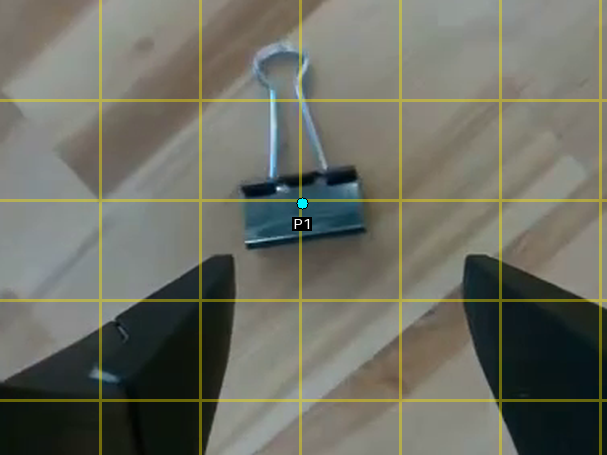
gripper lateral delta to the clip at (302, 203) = Left: 1.3cm
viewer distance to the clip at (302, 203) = 15.8cm
